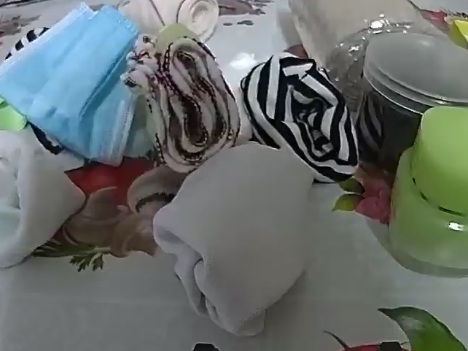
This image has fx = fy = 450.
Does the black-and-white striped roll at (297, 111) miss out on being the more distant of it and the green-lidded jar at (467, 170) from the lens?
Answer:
no
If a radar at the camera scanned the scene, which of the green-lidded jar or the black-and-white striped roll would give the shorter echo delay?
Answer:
the green-lidded jar
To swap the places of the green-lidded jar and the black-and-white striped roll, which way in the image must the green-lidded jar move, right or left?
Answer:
left
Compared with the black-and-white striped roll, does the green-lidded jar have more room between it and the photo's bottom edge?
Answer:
no
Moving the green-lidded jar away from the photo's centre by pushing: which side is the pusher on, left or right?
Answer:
left
